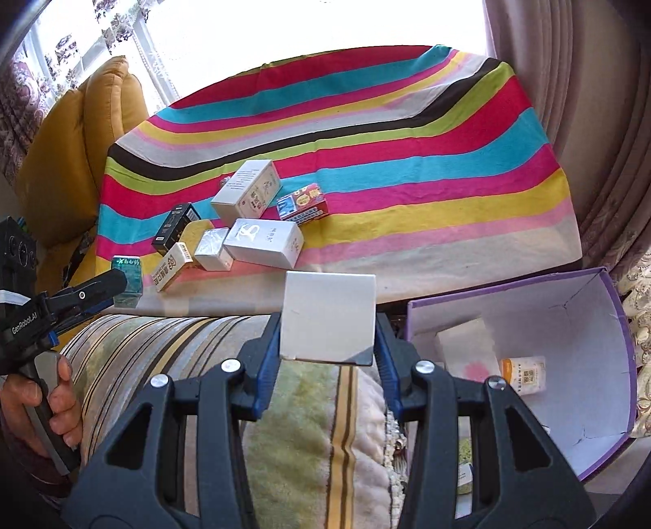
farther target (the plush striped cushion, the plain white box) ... the plush striped cushion
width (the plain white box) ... 4 cm
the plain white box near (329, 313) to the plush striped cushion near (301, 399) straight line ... 8 cm
